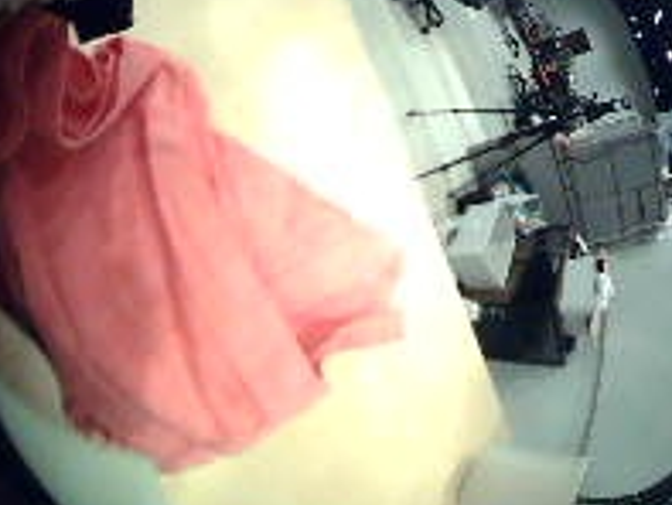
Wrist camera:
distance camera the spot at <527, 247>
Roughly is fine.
126 centimetres
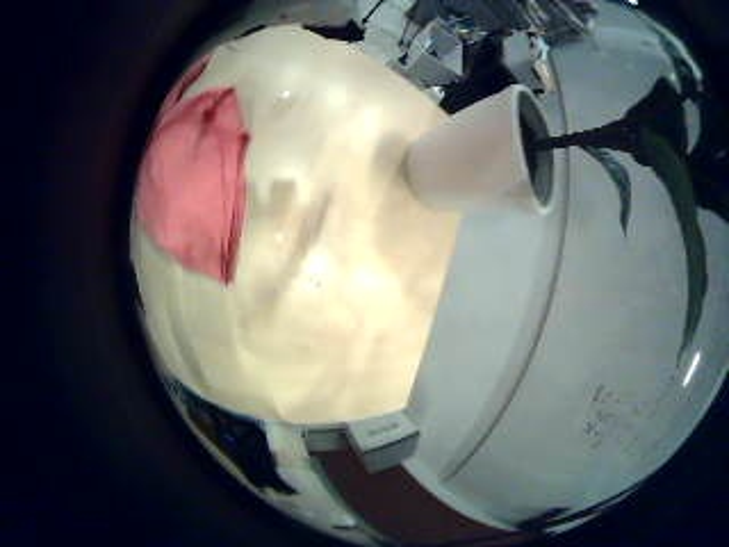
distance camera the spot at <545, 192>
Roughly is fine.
24 centimetres
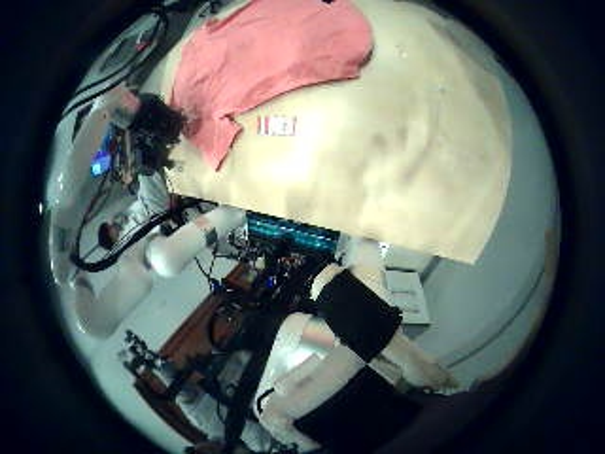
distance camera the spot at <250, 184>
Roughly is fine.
37 centimetres
